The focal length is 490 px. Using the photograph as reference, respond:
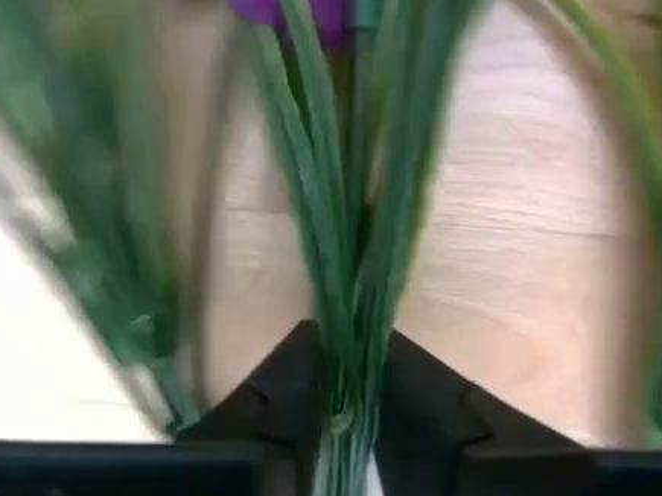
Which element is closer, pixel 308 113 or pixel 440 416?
pixel 440 416

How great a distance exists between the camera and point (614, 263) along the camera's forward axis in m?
0.111

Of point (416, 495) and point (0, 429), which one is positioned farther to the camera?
point (0, 429)

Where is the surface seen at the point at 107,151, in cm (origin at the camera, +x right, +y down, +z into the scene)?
(-4.9, -2.1, 10.3)

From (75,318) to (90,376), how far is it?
15 millimetres

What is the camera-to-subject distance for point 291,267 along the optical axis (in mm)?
110

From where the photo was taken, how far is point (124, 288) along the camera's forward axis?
10.7 centimetres

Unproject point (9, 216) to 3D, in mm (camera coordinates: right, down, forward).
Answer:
(-74, -7, 106)

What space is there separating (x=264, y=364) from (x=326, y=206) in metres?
0.039

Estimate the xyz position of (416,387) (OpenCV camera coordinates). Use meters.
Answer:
(0.012, 0.020, 0.073)

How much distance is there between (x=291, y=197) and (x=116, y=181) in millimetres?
39

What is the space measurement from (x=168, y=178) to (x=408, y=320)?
0.204 ft

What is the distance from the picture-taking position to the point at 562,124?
107mm

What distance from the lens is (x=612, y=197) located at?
0.359 feet

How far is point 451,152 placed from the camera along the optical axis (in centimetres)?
10.8

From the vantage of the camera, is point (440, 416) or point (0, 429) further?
point (0, 429)

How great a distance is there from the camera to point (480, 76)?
106 millimetres

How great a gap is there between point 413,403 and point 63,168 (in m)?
0.087

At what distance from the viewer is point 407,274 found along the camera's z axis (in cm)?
11.1

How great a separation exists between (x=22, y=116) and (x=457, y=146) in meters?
0.095

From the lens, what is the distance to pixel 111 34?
101 millimetres
